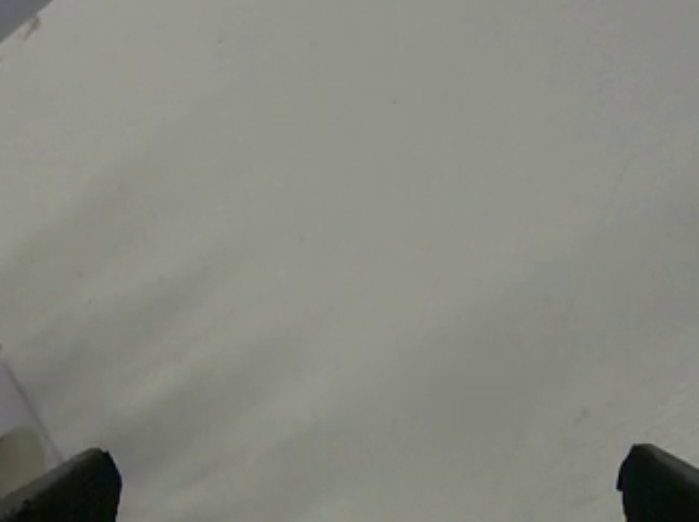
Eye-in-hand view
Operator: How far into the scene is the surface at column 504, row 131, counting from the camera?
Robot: About 16.0 inches from the camera.
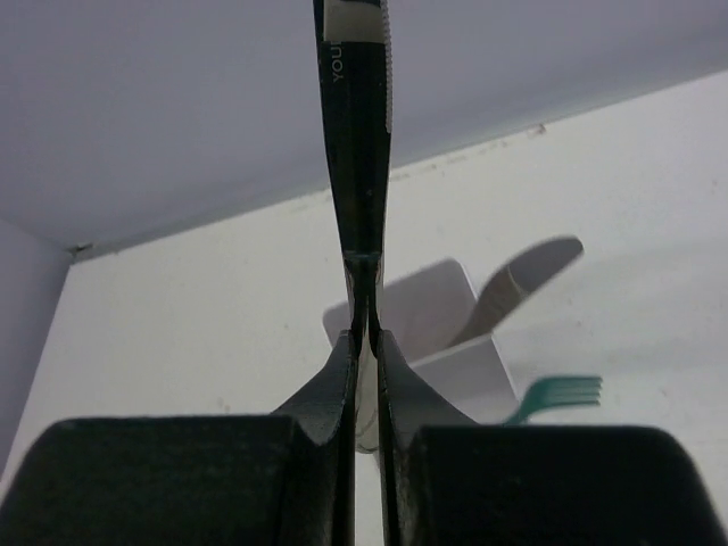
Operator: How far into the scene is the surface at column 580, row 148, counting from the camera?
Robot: About 16.7 inches from the camera.
